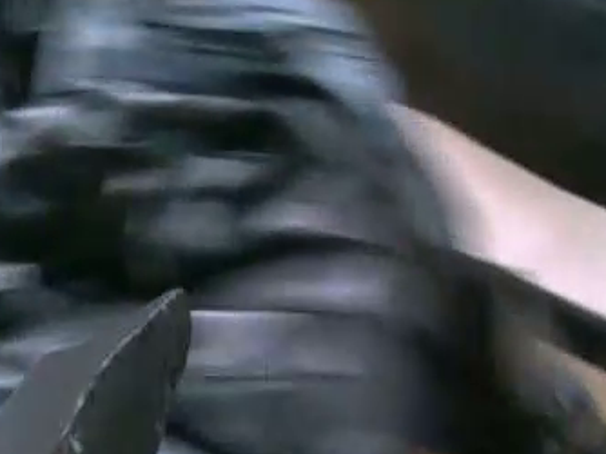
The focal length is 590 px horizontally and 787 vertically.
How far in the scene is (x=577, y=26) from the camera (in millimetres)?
338

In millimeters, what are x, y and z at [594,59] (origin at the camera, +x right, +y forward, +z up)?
(173, 338, 75)

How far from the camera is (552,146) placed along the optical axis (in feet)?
1.270

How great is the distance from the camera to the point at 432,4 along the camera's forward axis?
413mm

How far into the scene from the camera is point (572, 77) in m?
0.354

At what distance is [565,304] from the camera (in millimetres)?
547

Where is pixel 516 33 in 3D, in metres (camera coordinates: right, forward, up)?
(0.137, 0.372, 0.093)

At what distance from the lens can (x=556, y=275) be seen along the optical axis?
53.9 cm

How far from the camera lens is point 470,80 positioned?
0.415 m

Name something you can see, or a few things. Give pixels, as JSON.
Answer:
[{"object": "blurred bag", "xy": [216, 224]}]

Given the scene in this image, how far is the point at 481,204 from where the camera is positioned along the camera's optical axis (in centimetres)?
56.0
